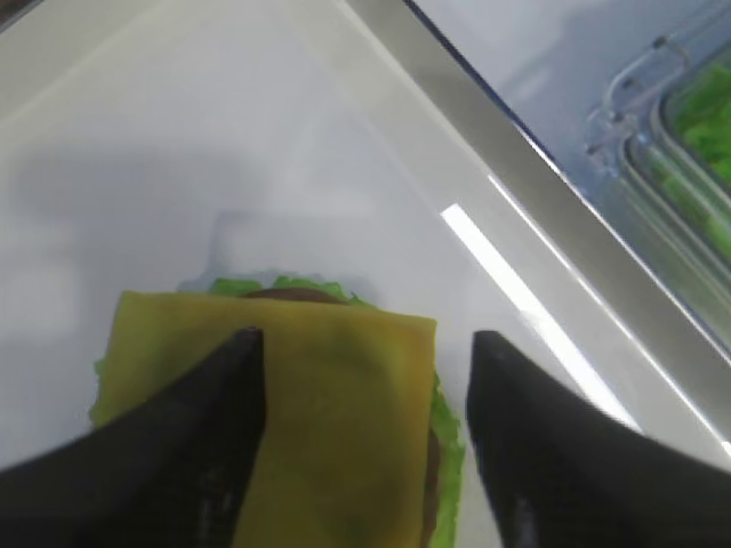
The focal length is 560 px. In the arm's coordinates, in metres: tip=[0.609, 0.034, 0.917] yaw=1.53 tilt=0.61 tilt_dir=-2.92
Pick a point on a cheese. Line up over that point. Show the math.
Cheese: at (310, 411)
Spot straight below the gripper: (380, 371)
Offset right in the picture ~ -0.017 m
Offset up in the picture ~ -0.010 m
Picture right, in the arm's axes = (cos(yaw), sin(yaw)) = (cos(1.53), sin(1.53)) = (0.041, 0.999)
Picture up, in the arm's axes = (-sin(yaw), cos(yaw)) = (-0.999, 0.041)
Move = offset right * picture right + offset up * picture up = -0.017 * (0.041, 0.999) + (-0.010) * (-0.999, 0.041) = (0.009, -0.017) m
Target = tip + move = (0.609, 0.034) + (0.009, -0.017) = (0.618, 0.017) m
Distance to move = sqrt(0.009**2 + (-0.017)**2) = 0.019 m
Lined up before the move (within 0.02 m)? 0.019 < 0.02, so yes
